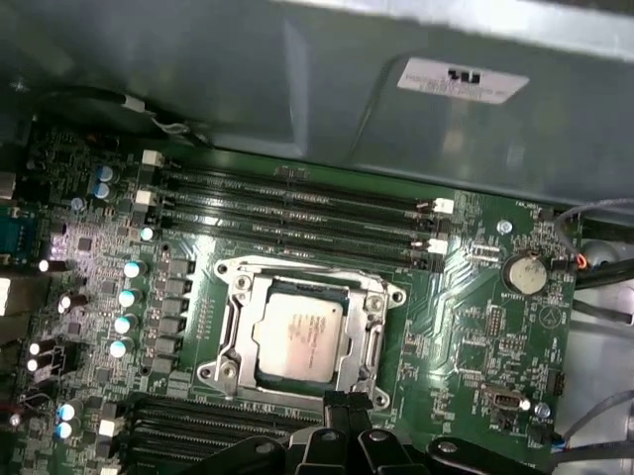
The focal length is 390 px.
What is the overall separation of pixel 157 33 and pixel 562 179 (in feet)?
0.56

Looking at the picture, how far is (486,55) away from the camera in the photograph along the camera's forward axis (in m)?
0.09

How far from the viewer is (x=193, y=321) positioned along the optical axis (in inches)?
8.17

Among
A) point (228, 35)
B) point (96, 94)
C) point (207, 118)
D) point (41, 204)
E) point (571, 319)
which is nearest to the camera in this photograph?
point (228, 35)

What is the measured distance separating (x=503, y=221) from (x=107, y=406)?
0.22 metres

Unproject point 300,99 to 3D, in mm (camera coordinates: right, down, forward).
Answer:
(-5, -50, 135)

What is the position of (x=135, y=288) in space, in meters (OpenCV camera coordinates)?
(-0.095, 0.024, 0.207)

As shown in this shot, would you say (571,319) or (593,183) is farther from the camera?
(571,319)

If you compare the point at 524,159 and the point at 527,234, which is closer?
the point at 524,159

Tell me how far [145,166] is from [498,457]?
19.0cm

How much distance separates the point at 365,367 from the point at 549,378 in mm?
101

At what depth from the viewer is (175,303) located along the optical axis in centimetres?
20.1

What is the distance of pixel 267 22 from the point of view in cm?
9.4

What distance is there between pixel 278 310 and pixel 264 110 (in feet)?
0.32

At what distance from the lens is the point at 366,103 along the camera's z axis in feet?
0.41

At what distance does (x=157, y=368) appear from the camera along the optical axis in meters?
0.20

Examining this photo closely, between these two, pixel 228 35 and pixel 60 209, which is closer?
pixel 228 35

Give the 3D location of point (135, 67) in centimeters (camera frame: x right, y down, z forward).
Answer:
(-6.3, -6.1, 13.5)

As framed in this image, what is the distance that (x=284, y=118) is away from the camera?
163 mm

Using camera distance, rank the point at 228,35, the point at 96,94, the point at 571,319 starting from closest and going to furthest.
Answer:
the point at 228,35
the point at 96,94
the point at 571,319

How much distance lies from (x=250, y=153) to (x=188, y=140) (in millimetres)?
33

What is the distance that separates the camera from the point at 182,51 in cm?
11.8

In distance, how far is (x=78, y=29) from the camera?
0.12 metres
